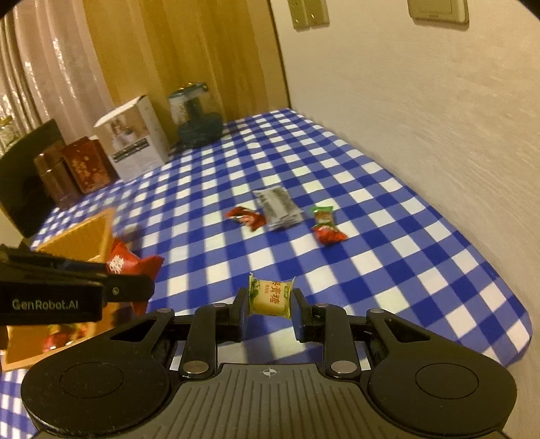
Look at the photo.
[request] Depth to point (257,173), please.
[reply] 17.8 inches.
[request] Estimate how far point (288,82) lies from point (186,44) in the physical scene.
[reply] 12.7 inches.
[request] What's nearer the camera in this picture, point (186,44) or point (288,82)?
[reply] Point (186,44).
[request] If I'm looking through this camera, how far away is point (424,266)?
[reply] 9.4 inches.
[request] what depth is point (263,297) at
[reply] 5.7 inches.
